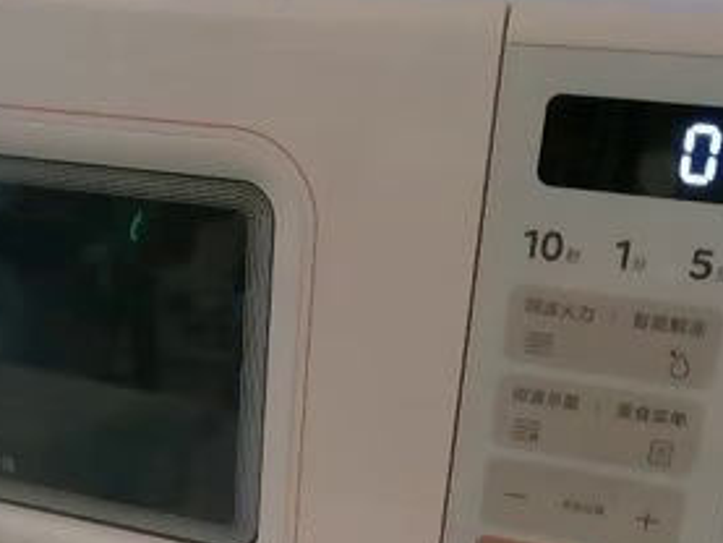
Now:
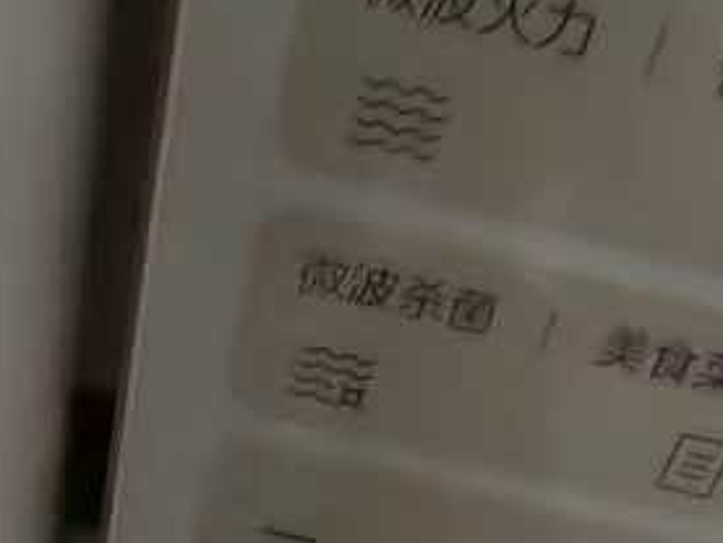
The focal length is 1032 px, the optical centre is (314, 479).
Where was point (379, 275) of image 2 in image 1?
[539, 392]
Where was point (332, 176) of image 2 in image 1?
[521, 362]
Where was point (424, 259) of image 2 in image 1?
[553, 386]
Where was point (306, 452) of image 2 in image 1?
[520, 460]
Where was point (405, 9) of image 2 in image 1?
[538, 312]
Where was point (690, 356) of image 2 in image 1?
[647, 411]
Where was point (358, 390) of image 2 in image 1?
[536, 434]
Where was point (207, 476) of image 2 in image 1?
[485, 472]
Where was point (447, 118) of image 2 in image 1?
[555, 342]
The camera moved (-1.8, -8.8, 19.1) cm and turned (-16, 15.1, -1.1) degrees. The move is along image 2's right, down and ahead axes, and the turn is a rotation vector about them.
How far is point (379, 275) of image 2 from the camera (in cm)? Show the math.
Match in image 1: (539, 392)
Lens distortion: small
Without the rotation = (539, 392) rotated by (16, -15.1, 1.1) degrees = (272, 93)
Disparity in y = 93 - 275 = -182 px
Pixels from centre = 93 - 479 = -386 px
Depth = (focal length * move down - pixels from centre * move ahead) / disparity = (1032 * (-8.8) - (-386) * 19.1) / (-182) = (-9081.6 - (-7372.6)) / (-182) = -1709 / (-182) = 9.4 cm
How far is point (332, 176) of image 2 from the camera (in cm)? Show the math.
Match in image 1: (521, 362)
Lens distortion: small
Without the rotation = (521, 362) rotated by (16, -15.1, 1.1) degrees = (255, 58)
Disparity in y = 58 - 176 = -118 px
Pixels from centre = 58 - 479 = -421 px
Depth = (focal length * move down - pixels from centre * move ahead) / disparity = (1032 * (-8.8) - (-421) * 19.1) / (-118) = (-9081.6 - (-8041.1)) / (-118) = -1040.5 / (-118) = 8.8 cm
